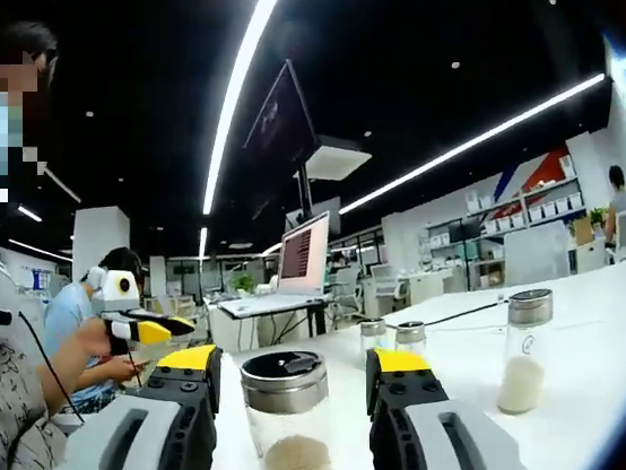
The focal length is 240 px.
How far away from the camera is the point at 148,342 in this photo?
218 millimetres

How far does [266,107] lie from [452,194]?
5.27 metres

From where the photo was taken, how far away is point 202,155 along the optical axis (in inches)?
123.52

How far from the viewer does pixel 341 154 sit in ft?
10.50

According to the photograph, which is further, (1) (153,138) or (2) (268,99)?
(1) (153,138)

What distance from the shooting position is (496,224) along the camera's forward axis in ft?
12.78

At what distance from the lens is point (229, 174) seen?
148.84 inches

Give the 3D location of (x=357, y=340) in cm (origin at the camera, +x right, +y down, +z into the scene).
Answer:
(11.9, 27.2, 56.9)

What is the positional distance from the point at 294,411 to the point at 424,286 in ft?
11.57

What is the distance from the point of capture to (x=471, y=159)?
3935mm

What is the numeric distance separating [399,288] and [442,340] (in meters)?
3.30

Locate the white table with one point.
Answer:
(568,311)

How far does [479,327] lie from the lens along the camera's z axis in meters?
0.43

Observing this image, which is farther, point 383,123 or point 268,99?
point 383,123

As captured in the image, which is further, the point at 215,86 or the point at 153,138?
the point at 153,138

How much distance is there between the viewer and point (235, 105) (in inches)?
77.79

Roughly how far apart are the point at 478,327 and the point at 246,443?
1.745 ft

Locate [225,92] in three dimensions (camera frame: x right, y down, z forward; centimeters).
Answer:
(-77.2, -132.2, 179.6)

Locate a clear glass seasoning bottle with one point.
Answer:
(288, 431)
